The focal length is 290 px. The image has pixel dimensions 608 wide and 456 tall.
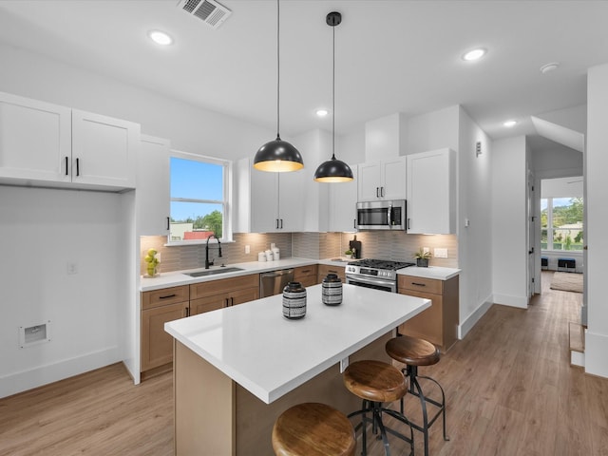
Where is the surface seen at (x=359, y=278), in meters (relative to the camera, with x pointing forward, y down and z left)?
(3.90, 0.68, -0.74)

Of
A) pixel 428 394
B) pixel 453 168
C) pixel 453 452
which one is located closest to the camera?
pixel 453 452

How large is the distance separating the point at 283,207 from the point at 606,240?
362 cm

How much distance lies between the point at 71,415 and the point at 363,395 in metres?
2.32

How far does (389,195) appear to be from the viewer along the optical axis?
157 inches

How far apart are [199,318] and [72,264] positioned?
6.32 feet

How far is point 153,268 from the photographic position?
3.17 meters

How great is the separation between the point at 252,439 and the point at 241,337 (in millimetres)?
498

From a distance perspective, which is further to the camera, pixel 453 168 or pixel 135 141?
pixel 453 168

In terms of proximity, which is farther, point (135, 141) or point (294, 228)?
point (294, 228)

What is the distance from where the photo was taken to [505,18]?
7.02ft

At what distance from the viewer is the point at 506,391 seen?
2615 mm

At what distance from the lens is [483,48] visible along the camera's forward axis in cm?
250

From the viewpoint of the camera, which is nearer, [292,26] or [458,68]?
[292,26]

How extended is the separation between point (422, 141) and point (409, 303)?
2739mm

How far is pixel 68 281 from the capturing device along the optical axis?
112 inches

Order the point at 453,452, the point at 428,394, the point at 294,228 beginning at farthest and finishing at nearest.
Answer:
the point at 294,228, the point at 428,394, the point at 453,452

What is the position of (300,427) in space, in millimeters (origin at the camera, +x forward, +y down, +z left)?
(1289, 877, 15)

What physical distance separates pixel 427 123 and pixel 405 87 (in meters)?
0.95

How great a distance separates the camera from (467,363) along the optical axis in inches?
124

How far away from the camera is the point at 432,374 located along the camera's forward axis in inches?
115

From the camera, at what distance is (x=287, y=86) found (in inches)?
127

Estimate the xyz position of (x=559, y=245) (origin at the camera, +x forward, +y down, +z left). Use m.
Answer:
(9.05, 0.54, -7.88)
